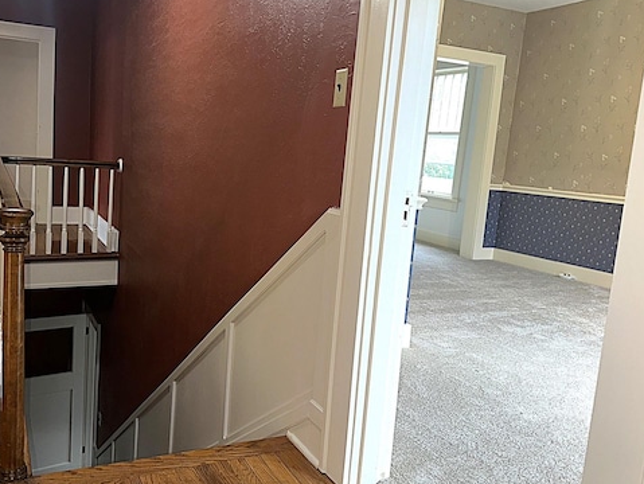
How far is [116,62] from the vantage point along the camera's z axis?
4991 mm

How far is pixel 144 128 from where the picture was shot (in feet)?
13.4

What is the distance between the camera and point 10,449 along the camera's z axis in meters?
1.61

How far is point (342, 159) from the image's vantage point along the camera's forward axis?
1842mm

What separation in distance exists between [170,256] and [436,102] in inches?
206

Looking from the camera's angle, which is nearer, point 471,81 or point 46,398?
point 46,398

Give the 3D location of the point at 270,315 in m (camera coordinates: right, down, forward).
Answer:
(-0.20, 0.28, 2.25)

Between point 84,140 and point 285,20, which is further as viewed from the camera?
point 84,140

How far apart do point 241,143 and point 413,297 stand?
2218 millimetres

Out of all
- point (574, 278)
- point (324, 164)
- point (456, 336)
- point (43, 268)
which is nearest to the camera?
point (324, 164)

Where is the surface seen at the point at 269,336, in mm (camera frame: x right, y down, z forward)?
(-206, 368, 2257)

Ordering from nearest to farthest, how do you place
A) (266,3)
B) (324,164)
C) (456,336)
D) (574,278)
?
1. (324,164)
2. (266,3)
3. (456,336)
4. (574,278)

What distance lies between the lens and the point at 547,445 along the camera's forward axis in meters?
2.21

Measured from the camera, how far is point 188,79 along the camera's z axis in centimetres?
319

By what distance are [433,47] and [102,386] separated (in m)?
4.68

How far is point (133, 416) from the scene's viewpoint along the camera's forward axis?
4.11 metres

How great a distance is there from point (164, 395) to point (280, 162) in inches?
76.1

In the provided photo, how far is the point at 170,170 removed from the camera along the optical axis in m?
3.48

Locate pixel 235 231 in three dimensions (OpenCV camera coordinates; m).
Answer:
(-0.39, -0.05, 2.60)

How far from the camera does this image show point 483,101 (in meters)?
6.14

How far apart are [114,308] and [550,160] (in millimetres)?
4346

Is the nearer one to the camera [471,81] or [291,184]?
[291,184]

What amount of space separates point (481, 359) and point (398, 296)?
1.50m
